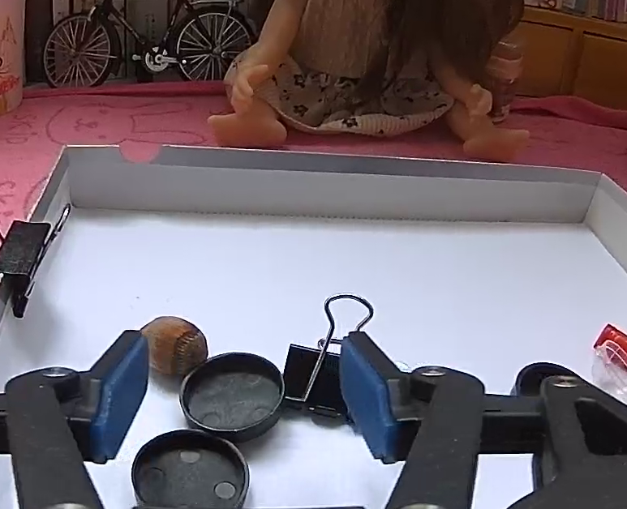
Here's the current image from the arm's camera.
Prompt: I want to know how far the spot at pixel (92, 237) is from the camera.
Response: 26.2 centimeters

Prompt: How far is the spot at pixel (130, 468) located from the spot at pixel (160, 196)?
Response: 15.8 centimeters

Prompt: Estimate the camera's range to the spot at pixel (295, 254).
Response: 27.8 centimeters

